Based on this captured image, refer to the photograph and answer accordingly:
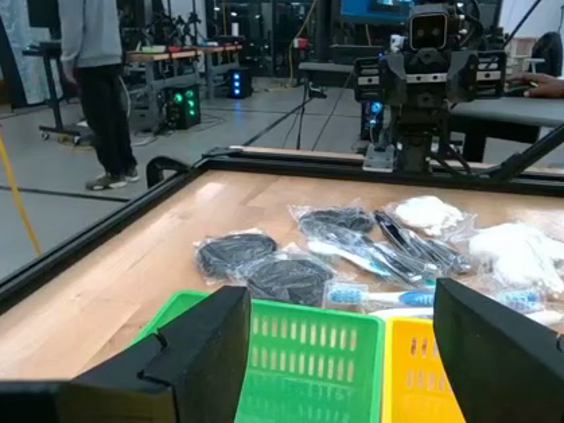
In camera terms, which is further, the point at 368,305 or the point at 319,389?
the point at 368,305

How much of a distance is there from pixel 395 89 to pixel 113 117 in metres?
2.872

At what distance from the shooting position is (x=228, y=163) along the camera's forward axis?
80.1cm

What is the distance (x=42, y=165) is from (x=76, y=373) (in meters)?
4.004

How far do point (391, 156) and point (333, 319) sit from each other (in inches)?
21.34

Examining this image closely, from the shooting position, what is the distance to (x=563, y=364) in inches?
2.45

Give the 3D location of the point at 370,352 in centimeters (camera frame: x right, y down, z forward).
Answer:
(6.0, 9.5, 28.9)

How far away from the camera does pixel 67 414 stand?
1.47 inches

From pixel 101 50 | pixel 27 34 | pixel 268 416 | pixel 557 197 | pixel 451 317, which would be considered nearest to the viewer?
pixel 451 317

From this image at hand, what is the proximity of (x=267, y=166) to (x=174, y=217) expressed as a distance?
240mm

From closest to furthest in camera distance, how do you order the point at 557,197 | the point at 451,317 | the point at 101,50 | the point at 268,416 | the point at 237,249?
the point at 451,317 → the point at 268,416 → the point at 237,249 → the point at 557,197 → the point at 101,50

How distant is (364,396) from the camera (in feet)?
0.924

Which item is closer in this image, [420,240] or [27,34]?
[420,240]

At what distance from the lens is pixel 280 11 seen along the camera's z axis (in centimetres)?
572.7

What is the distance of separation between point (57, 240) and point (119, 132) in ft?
3.165

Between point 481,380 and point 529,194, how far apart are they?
0.702 meters

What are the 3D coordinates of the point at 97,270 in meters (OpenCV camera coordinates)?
(-0.195, 0.062, 0.469)

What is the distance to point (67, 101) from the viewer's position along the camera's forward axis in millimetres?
5069

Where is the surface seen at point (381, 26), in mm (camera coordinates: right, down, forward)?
(304, -563, 1319)

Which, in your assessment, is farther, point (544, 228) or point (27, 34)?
point (27, 34)

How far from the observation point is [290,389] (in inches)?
12.02

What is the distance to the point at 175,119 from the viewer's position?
16.537 ft

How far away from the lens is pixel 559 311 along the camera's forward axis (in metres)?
0.389
